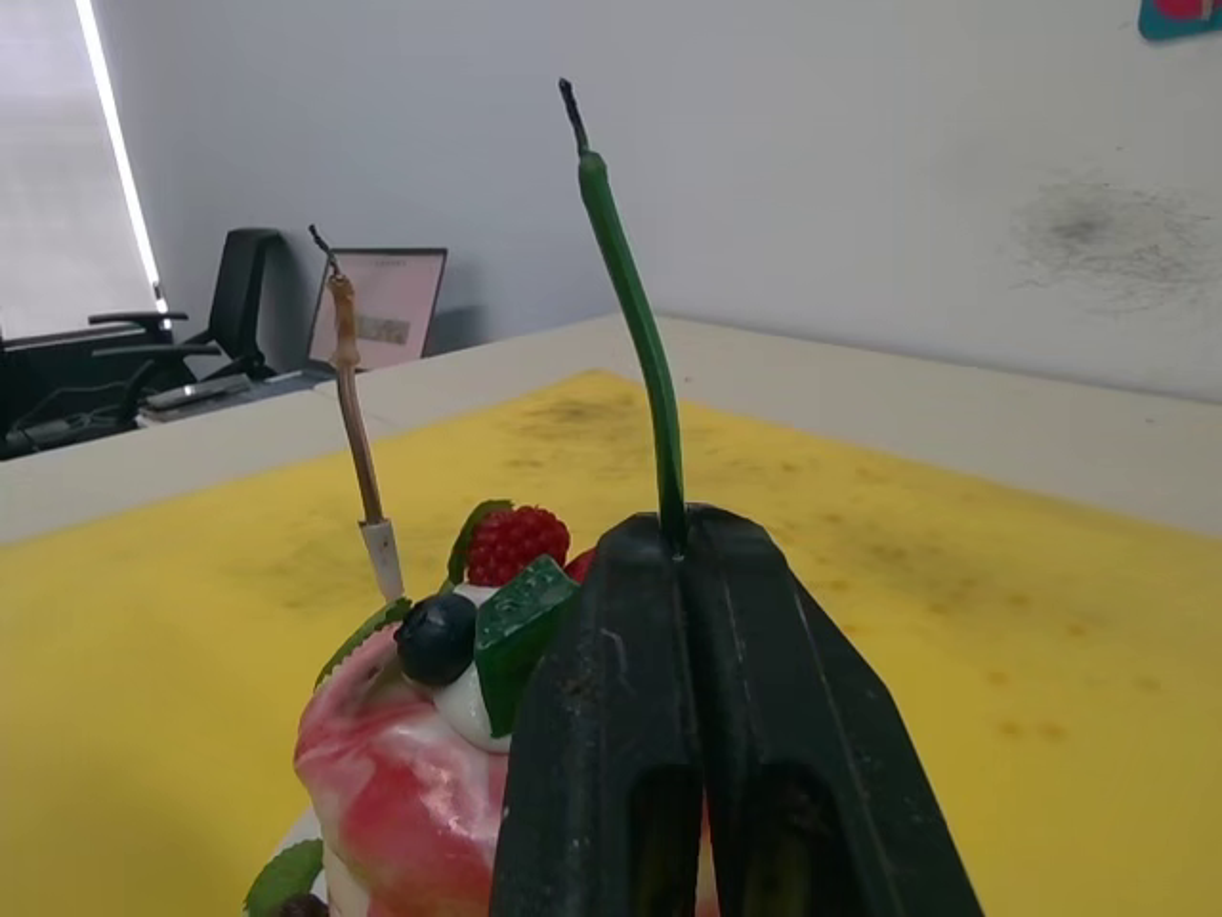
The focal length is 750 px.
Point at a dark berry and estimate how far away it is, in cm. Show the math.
Location: (434, 639)
Edges: (431, 684), (438, 596)
Apparent span = sqrt((438 - 431)^2 + (684 - 596)^2) = 88 px
Physical span ≈ 1.4 cm
Depth = focal length * physical span / apparent span = 750 * 1.4 / 88 = 11.9 cm
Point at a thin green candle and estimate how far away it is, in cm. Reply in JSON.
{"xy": [592, 170], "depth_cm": 8.4}
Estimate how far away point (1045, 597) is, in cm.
27.2
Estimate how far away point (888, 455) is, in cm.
40.2
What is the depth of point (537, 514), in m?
0.14
